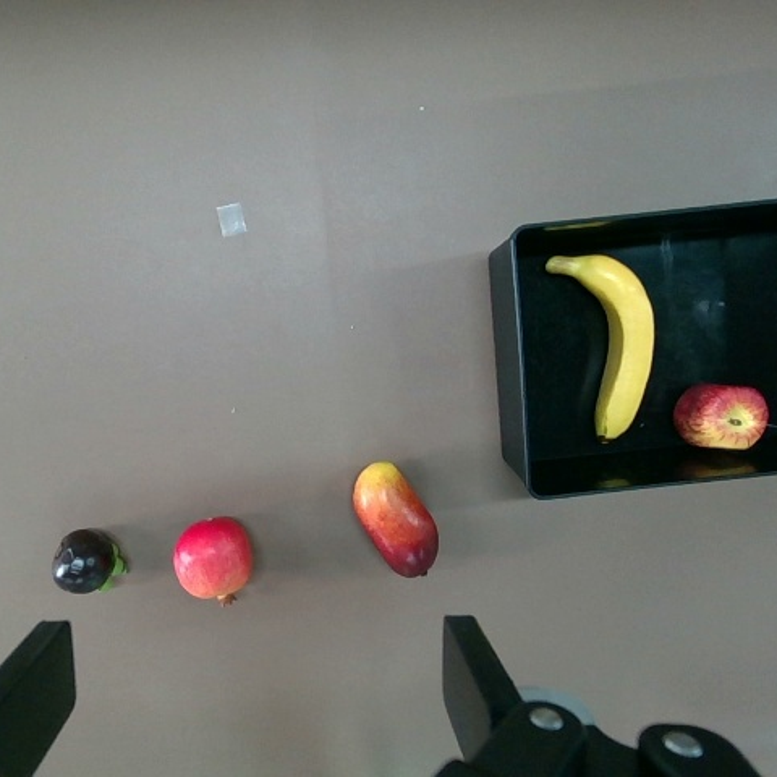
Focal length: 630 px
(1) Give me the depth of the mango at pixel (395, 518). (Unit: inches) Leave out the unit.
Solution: 23.9
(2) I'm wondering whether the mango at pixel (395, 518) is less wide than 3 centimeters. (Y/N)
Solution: N
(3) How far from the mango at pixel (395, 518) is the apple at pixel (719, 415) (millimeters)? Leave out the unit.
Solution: 318
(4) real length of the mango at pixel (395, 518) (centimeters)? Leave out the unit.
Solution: 11.8
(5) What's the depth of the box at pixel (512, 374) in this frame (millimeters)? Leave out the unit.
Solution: 577
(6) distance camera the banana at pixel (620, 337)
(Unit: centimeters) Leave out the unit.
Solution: 60.9
